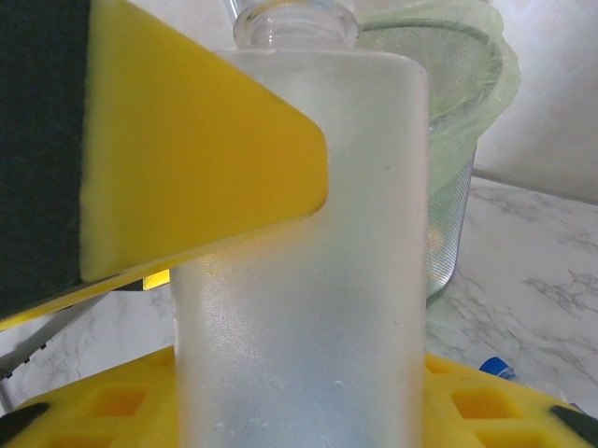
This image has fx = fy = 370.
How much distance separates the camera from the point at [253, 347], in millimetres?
Approximately 60 mm.
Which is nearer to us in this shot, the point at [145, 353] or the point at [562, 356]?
The point at [562, 356].
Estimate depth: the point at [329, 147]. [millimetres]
Approximately 60 mm.
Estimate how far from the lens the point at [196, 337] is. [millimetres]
Approximately 62 mm.
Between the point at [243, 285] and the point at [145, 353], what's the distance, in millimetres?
Approximately 547 mm.
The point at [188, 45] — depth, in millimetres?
Approximately 45 mm.
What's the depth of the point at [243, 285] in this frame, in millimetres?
Approximately 60 mm.
